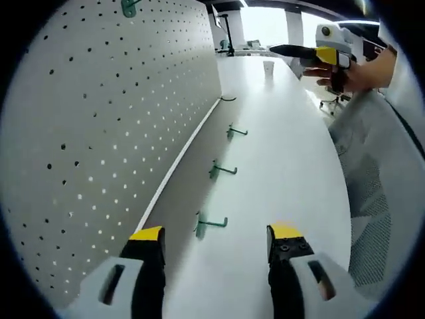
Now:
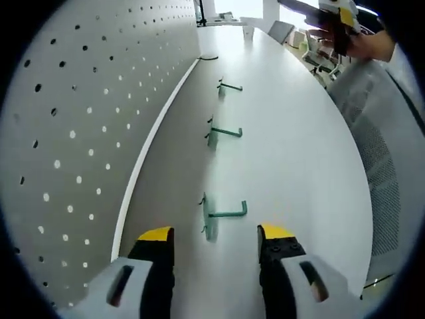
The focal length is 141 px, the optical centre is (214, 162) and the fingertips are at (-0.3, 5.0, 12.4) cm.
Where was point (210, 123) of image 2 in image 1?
[215, 162]
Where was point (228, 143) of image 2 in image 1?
[225, 178]
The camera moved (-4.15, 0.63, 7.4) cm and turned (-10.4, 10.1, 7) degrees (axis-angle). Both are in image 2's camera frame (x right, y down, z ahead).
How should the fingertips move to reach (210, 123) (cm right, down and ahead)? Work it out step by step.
In image 1: (215, 162)
Lens distortion: small
With the camera's turn undone = (215, 162) rotated by (10.4, -10.1, -7) degrees = (188, 137)
Shift in x = 188 − 210 = -22 px
Pixels from centre = 188 − 214 = -26 px
Depth = (focal length × move right − pixels from centre × move ahead) ÷ shift = (141 × (-4.15) − (-26) × 7.4) ÷ (-22) = (-585.15 − (-192.4)) ÷ (-22) = -392.75 ÷ (-22) = 17.9 cm
Right of the camera = (x − centre x) × depth ÷ focal length = (210 − 214) × 17.9 ÷ 141 = -0.5 cm
Down from the camera = (y − centre y) × depth ÷ focal length = (123 − 162) × 17.9 ÷ 141 = -5.0 cm
From the fingertips = (right, down, depth) − fingertips = (-0.5, -5.0, 17.9) − (-0.3, 5.0, 12.4) = (-0.2, -10.0, 5.5) cm
Between the fingers? no
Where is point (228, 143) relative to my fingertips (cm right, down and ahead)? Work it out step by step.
In image 1: (225, 178)
Lens distortion: small
With the camera's turn undone = (225, 178) rotated by (10.4, -10.1, -7) degrees = (200, 152)
Shift in x = 200 − 228 = -28 px
Pixels from centre = 200 − 214 = -14 px
Depth = (focal length × move right − pixels from centre × move ahead) ÷ shift = (141 × (-4.15) − (-14) × 7.4) ÷ (-28) = (-585.15 − (-103.6)) ÷ (-28) = -481.55 ÷ (-28) = 17.2 cm
Right of the camera = (x − centre x) × depth ÷ focal length = (228 − 214) × 17.2 ÷ 141 = 1.7 cm
Down from the camera = (y − centre y) × depth ÷ focal length = (143 − 162) × 17.2 ÷ 141 = -2.3 cm
From the fingertips = (right, down, depth) − fingertips = (1.7, -2.3, 17.2) − (-0.3, 5.0, 12.4) = (2.0, -7.3, 4.8) cm
Between the fingers? no
